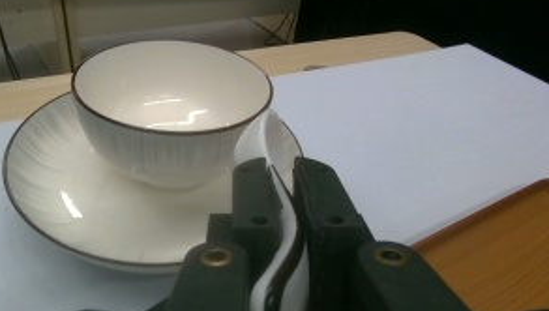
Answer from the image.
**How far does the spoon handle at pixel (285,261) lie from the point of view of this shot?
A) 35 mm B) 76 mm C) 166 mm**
B) 76 mm

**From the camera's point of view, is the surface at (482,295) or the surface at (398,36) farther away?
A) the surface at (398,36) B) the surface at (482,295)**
A) the surface at (398,36)

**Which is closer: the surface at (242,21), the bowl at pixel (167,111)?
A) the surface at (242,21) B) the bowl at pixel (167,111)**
B) the bowl at pixel (167,111)

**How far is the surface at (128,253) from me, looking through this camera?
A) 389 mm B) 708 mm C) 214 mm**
C) 214 mm

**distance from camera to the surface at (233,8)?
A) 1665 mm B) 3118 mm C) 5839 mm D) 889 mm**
A) 1665 mm

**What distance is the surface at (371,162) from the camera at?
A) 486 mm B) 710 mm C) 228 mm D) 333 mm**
D) 333 mm

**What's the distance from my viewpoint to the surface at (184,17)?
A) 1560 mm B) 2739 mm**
A) 1560 mm

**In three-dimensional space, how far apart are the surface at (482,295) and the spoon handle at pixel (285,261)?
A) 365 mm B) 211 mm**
B) 211 mm

